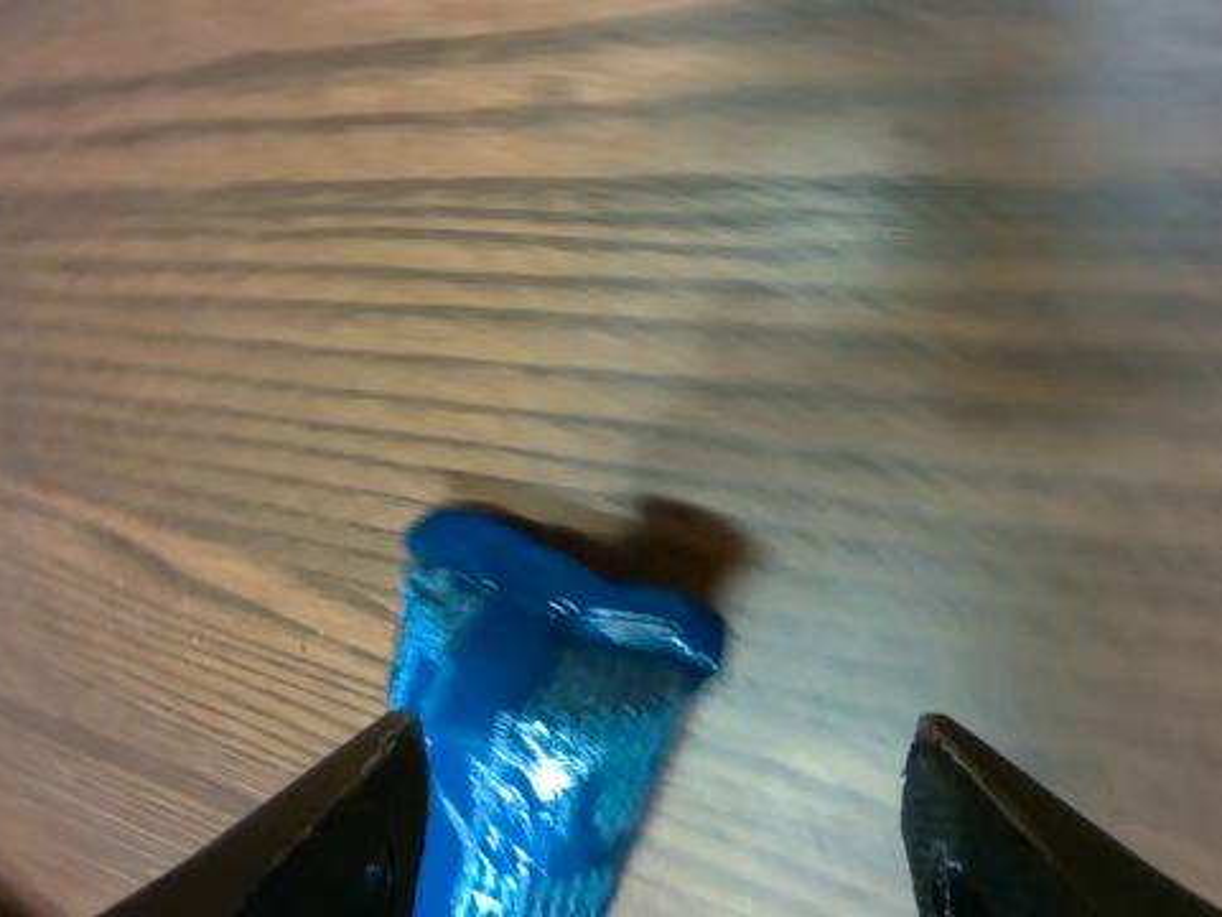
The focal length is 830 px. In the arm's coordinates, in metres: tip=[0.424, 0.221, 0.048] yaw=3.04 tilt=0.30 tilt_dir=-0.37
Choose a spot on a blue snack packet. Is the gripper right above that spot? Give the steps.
Blue snack packet: pixel (553, 666)
Where the gripper would land: (750, 554)
Offset right in the picture ≈ -0.028 m
Offset up in the picture ≈ -0.013 m
Picture right, in the arm's axes = (cos(yaw), sin(yaw)) = (cos(3.04), sin(3.04)) = (-0.995, 0.101)
Picture up, in the arm's axes = (-sin(yaw), cos(yaw)) = (-0.101, -0.995)
Move = offset right * picture right + offset up * picture up = -0.028 * (-0.995, 0.101) + (-0.013) * (-0.101, -0.995) = (0.029, 0.010) m
New position = tip + move = (0.424, 0.221) + (0.029, 0.010) = (0.453, 0.231) m
Length of the move = sqrt(0.029^2 + 0.010^2) = 0.031 m
Lined up (within 0.02 m)? 0.031 >= 0.02, so no
